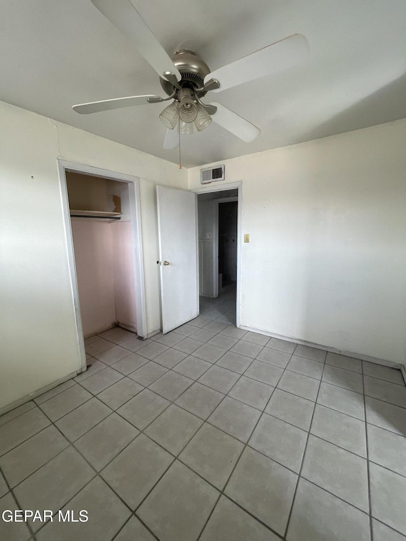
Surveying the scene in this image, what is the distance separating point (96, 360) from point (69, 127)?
91.0 inches

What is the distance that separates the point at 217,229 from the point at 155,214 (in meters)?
1.87

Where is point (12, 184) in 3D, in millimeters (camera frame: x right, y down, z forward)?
(-1453, -653, 1653)

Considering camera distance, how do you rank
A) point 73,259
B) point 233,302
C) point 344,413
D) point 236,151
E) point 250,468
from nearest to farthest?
1. point 250,468
2. point 344,413
3. point 73,259
4. point 236,151
5. point 233,302

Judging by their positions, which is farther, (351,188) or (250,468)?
(351,188)

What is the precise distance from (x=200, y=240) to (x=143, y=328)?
241 centimetres

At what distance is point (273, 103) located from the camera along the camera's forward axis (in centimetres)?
160

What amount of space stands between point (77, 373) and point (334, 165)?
3323 mm

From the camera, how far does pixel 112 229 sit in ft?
10.1

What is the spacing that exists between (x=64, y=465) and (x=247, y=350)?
1.85m

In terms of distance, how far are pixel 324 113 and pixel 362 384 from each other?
2356 mm

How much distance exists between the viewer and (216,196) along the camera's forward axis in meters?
4.35

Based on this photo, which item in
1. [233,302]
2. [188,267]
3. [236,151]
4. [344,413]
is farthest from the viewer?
[233,302]

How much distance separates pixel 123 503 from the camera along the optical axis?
1.12 meters

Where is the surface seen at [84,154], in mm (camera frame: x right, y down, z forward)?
(-1130, -1103, 2061)

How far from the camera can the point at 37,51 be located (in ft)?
3.73

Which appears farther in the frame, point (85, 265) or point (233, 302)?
point (233, 302)

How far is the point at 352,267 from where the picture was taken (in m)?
2.24

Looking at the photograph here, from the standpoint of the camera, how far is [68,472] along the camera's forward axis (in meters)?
1.26

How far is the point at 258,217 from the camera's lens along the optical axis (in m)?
2.73

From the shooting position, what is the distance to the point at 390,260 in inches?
81.3

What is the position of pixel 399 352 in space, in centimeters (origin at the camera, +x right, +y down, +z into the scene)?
(192, 80, 212)
